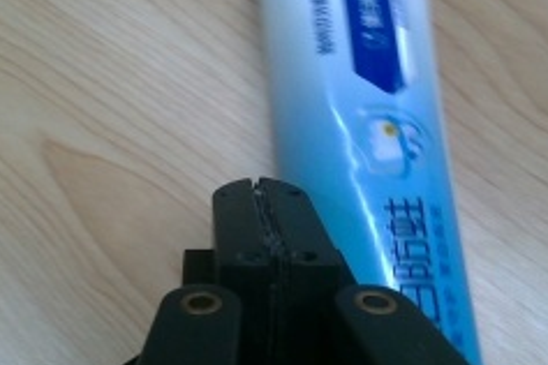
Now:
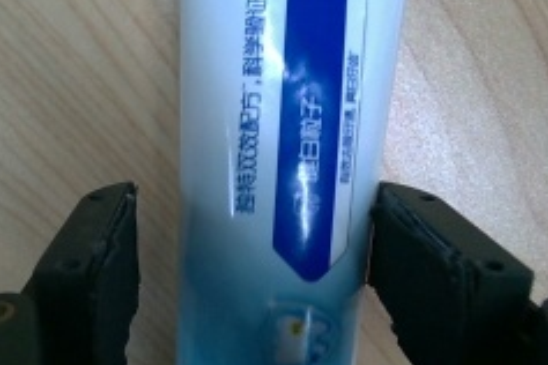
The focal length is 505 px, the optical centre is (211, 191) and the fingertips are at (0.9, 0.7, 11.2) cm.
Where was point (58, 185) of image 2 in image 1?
[170, 142]
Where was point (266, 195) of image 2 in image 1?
[342, 39]
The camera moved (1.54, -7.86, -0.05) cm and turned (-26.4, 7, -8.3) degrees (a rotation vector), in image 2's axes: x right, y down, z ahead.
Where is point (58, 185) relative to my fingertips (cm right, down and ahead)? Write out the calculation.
In image 1: (170, 142)
Lens distortion: small
Corrected for the turn = (170, 142) rotated by (26.4, -7, 8.3) degrees = (121, -139)
Disparity in y = -139 - 185 = -324 px
Pixels from centre = -139 - 191 = -330 px
Depth = (focal length * move down - pixels from centre * move ahead) / disparity = (505 * (-7.86) - (-330) * (-0.05)) / (-324) = (-3969.3 - 16.5) / (-324) = -3985.8 / (-324) = 12.3 cm
Right of the camera = (x - centre x) * depth / focal length = (58 - 211) * 12.3 / 505 = -3.7 cm
Down from the camera = (y - centre y) * depth / focal length = (185 - 191) * 12.3 / 505 = -0.1 cm
Offset = (right, down, depth) - fingertips = (-3.7, -0.1, 12.3) - (0.9, 0.7, 11.2) = (-4.6, -0.8, 1.1) cm
Is that point where the fingertips would close? maybe
